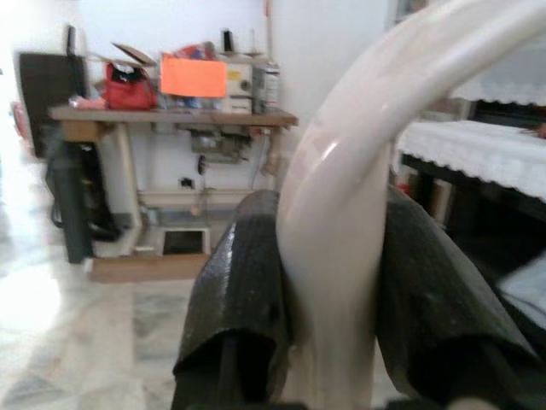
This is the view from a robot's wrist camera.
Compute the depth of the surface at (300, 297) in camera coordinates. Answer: About 68 millimeters.
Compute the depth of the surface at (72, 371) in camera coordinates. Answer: About 1052 millimeters.
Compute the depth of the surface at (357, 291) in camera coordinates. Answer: About 66 millimeters.
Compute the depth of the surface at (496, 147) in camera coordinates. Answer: About 949 millimeters.
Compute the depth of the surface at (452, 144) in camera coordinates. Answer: About 1086 millimeters.
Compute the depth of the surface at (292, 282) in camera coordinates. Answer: About 67 millimeters.
